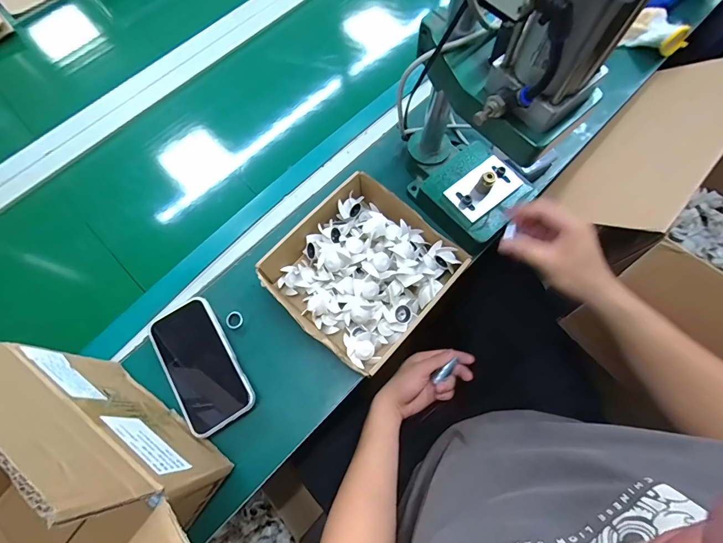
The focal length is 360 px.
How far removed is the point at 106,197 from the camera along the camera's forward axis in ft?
4.932

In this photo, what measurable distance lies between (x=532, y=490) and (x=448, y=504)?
83 millimetres

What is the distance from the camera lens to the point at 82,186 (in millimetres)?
1404

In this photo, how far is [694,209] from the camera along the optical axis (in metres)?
0.778

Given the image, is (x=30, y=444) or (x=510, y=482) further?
(x=510, y=482)

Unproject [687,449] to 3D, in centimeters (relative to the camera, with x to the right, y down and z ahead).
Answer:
(24.9, 13.6, 27.2)

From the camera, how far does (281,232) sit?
1.801 ft

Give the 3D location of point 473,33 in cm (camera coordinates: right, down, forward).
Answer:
(11.1, -23.6, 35.5)

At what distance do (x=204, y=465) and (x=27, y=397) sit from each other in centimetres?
17.3

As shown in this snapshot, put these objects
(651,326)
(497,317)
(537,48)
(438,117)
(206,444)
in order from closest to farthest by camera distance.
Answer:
(537,48), (651,326), (206,444), (438,117), (497,317)

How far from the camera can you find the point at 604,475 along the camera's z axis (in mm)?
284

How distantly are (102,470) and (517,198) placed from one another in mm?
540

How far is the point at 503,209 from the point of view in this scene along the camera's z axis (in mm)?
504

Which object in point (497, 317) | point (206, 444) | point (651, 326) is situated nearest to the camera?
point (651, 326)

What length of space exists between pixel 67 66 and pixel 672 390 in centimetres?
127.8

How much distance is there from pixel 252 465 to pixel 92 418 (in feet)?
0.636

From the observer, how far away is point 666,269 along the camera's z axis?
0.455m

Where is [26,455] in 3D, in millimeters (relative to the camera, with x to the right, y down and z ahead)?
(-203, 112, 216)

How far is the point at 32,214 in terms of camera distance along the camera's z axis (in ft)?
4.085

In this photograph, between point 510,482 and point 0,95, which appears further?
point 0,95

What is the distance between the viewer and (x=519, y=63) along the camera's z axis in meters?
0.307

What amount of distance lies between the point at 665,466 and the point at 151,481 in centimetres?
39.4

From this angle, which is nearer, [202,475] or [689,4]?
[202,475]
